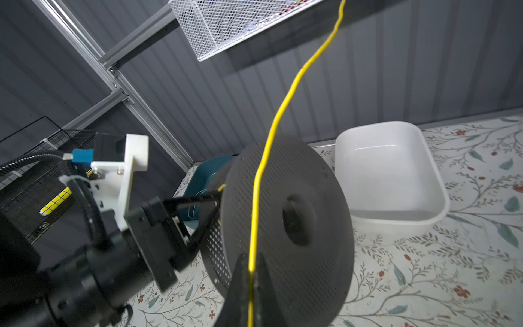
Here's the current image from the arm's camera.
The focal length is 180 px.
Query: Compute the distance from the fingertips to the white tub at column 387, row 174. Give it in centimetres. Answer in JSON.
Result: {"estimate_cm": 44.5}
